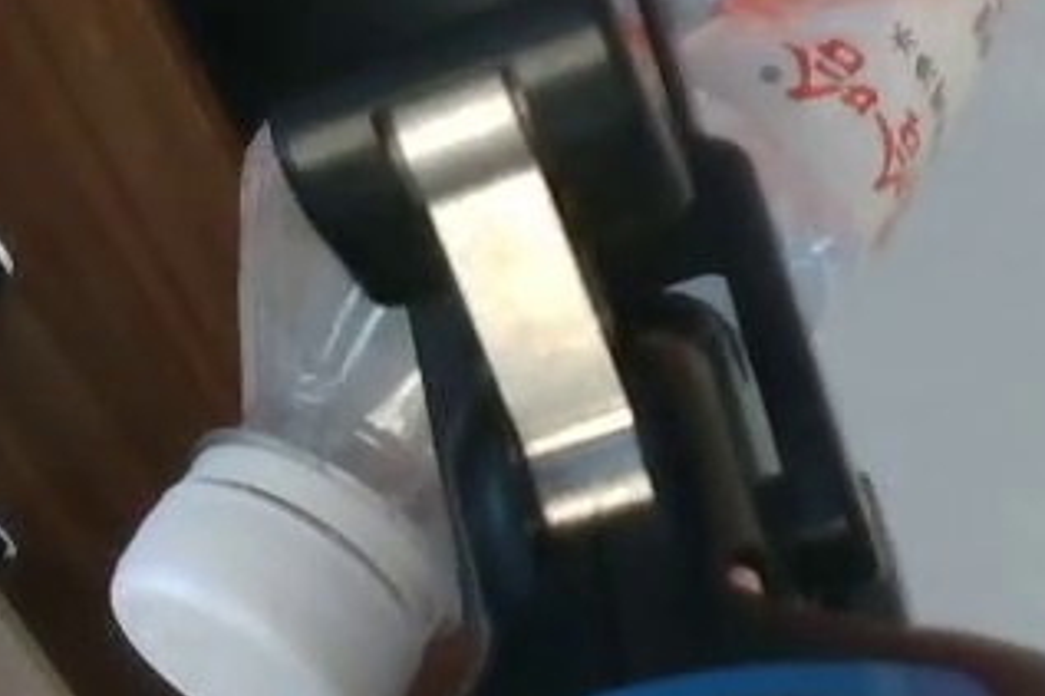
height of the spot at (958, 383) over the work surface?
Relative to the work surface, the height of the spot at (958, 383) is 0.000 meters.
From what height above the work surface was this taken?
The lens's height over the work surface is 0.477 meters.
